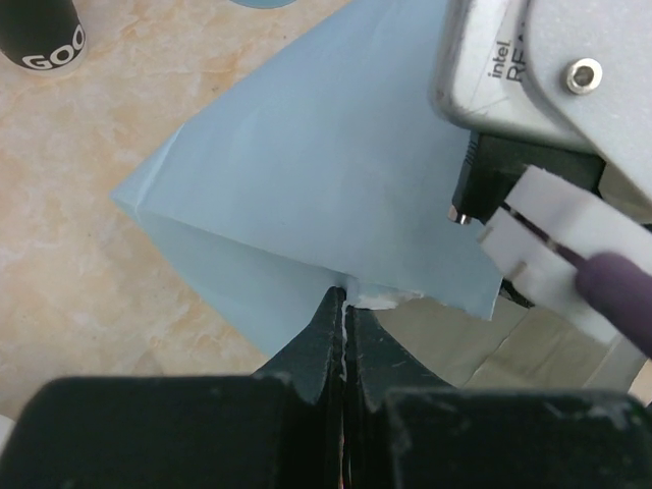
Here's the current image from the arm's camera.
A string stretched from the surface at x=181, y=296 to the surface at x=645, y=211 would measure 12.7 inches.
Measured point to point, the surface at x=26, y=164 and the surface at x=599, y=31 are 16.3 inches apart.
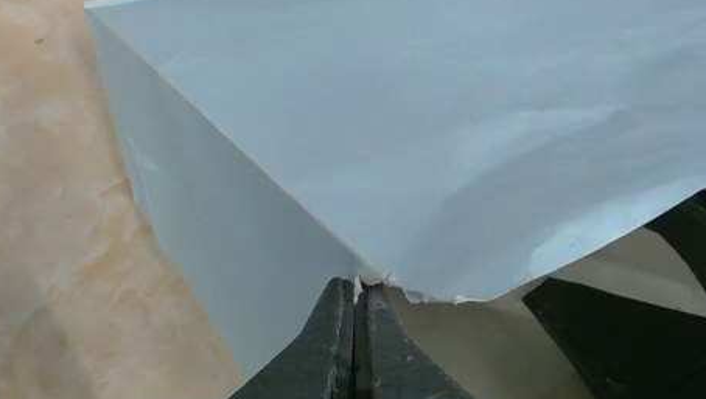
A string stretched from the surface at x=635, y=376 to the surface at x=84, y=308 would measure 10.3 inches.
Measured point to point, the surface at x=27, y=201 and the surface at x=202, y=45 are 6.1 inches apart.
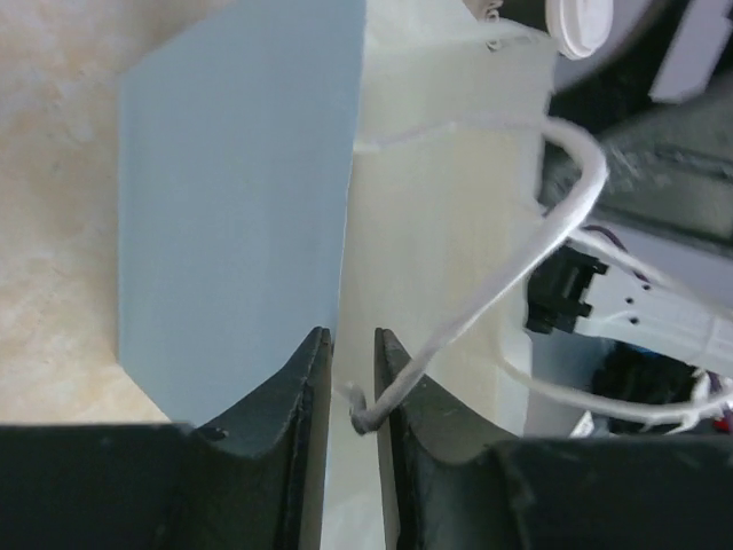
A string stretched from the surface at x=546, y=523 to the surface at x=283, y=399 would measure 2.6 inches.
Measured point to point, the surface at x=672, y=406 and the surface at x=71, y=244 are 37.2 inches apart.
